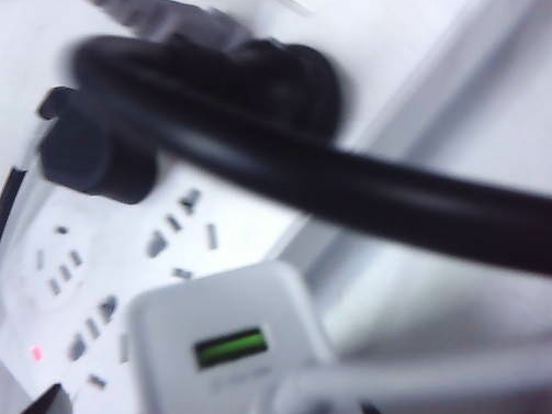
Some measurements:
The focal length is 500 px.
[request] In the wrist camera image, what side-to-side and up-down translation aligns the tool tip with the green port?
[reply] Right by 5 mm, up by 14 mm
